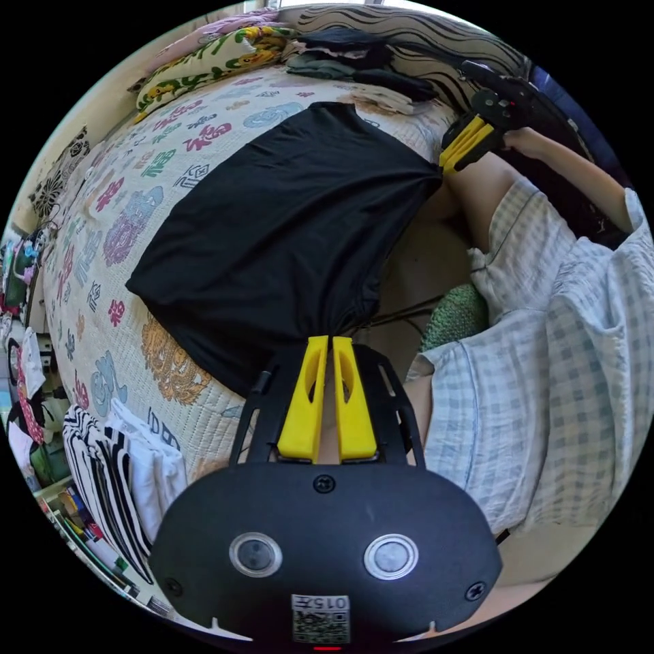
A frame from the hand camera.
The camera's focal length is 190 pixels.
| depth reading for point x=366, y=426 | 0.069 metres |
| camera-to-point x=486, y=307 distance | 0.332 metres |
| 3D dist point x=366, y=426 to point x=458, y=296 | 0.388 metres |
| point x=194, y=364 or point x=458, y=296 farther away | point x=458, y=296 |
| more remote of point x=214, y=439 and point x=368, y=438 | point x=214, y=439 |
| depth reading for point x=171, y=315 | 0.280 metres |
